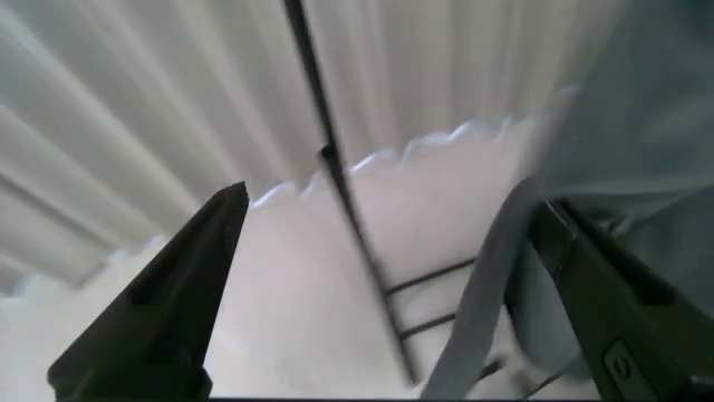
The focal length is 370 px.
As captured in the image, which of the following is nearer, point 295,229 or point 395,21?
point 395,21

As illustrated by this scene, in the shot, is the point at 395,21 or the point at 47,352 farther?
the point at 47,352

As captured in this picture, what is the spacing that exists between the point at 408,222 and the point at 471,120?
0.527m

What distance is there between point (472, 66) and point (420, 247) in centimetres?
65.8

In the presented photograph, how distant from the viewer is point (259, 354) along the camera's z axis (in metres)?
1.127

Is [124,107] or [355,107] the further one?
[355,107]

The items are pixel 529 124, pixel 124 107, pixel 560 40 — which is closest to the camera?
pixel 124 107

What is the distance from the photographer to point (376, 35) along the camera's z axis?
42.41 inches

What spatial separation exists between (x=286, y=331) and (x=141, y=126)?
2.514ft

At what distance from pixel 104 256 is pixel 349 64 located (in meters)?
1.180

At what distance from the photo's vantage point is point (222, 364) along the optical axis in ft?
3.701

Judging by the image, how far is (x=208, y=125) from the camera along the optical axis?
1.176 meters

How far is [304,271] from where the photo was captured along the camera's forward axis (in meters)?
1.267

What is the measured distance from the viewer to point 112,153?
1.110 m

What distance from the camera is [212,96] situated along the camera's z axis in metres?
1.114

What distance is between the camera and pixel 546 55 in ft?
4.121

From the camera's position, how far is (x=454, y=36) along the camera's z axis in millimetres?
1153

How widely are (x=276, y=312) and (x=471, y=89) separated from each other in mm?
1058

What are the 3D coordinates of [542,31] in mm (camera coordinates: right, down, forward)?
(623, -566, 1190)

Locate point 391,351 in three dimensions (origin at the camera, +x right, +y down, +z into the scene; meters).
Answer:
(0.108, 0.434, 1.064)

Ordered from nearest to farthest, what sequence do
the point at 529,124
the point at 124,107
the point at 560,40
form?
the point at 124,107 < the point at 560,40 < the point at 529,124

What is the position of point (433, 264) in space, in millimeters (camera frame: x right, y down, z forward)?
(260, 201, 1197)

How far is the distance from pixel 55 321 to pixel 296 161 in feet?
3.468
